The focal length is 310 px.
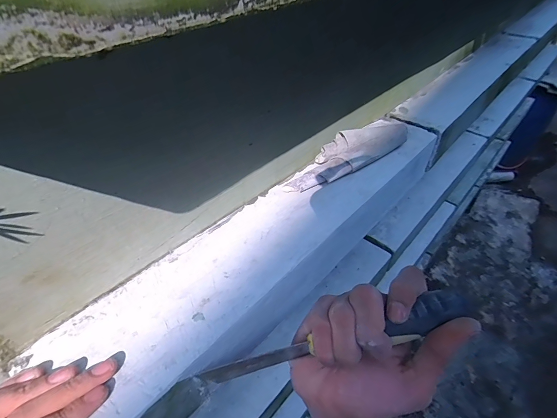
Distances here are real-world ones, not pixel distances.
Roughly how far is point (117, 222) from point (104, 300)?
0.07 meters

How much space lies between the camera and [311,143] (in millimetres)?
386

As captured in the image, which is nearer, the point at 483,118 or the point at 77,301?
the point at 77,301

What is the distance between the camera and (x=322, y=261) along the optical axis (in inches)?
13.01

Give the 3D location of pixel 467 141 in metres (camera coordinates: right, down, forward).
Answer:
(0.562, -0.200, 0.936)

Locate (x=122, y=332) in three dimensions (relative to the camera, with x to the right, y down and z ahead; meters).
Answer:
(-0.118, 0.093, 0.238)

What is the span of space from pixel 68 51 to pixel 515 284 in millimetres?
2259

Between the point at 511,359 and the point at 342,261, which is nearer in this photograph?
the point at 342,261

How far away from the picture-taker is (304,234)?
1.024 feet

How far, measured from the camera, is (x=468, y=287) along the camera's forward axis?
1808mm

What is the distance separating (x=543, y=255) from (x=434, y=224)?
137.7 centimetres

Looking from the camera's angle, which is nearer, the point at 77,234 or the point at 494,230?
the point at 77,234

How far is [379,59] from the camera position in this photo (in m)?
0.41

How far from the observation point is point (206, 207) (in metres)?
0.30

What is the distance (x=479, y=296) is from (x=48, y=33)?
2.14m

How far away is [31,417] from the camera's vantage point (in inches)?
7.23

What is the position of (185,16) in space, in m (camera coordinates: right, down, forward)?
(-0.031, -0.064, 0.105)

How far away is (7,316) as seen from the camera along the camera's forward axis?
205 millimetres

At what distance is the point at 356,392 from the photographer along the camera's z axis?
0.21m

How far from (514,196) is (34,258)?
2.81 metres

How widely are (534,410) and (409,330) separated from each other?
1.73 m

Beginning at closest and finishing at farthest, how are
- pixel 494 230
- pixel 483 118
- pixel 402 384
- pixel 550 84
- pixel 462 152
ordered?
1. pixel 402 384
2. pixel 462 152
3. pixel 483 118
4. pixel 550 84
5. pixel 494 230

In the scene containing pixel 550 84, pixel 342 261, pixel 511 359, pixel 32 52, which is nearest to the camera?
pixel 32 52
